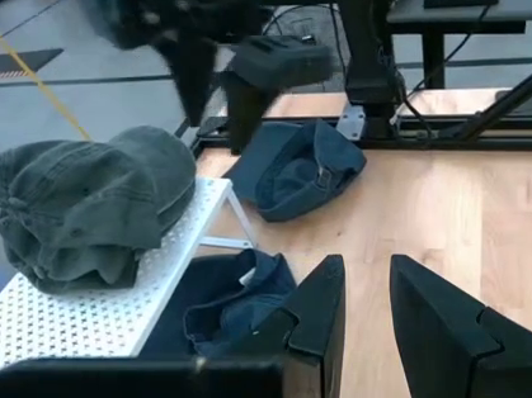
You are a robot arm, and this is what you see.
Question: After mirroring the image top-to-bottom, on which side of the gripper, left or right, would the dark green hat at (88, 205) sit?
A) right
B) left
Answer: B

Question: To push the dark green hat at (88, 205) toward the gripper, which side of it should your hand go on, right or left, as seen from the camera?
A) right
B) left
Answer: B

